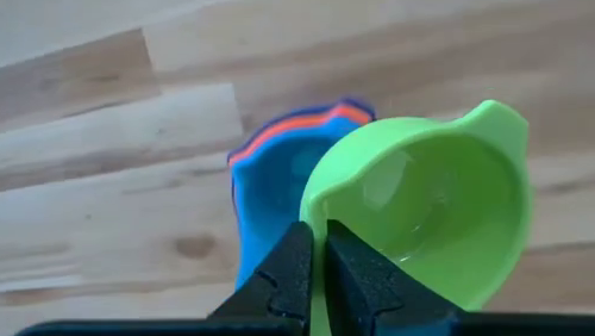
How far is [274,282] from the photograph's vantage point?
0.07m

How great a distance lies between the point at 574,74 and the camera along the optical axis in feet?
0.68

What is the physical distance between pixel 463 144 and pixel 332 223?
49 millimetres

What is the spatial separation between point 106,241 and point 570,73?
0.32m

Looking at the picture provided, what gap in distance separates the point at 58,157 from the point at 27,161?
2.9 centimetres

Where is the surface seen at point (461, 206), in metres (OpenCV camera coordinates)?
(0.055, 0.013, 0.131)

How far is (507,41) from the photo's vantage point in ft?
0.68

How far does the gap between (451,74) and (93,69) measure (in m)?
0.23

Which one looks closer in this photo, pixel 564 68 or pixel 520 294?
pixel 564 68

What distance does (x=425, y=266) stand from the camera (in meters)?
0.14

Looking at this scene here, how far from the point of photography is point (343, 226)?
10.0 centimetres

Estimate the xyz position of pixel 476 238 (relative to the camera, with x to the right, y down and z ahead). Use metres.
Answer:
(0.059, 0.024, 0.130)

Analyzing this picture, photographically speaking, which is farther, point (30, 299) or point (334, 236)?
point (30, 299)

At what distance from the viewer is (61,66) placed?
0.26 metres

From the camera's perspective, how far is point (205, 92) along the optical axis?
0.24 m

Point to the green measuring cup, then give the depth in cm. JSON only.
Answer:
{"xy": [427, 211], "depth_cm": 13.6}

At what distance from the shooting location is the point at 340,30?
22.0cm

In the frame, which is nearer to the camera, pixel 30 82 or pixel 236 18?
pixel 236 18
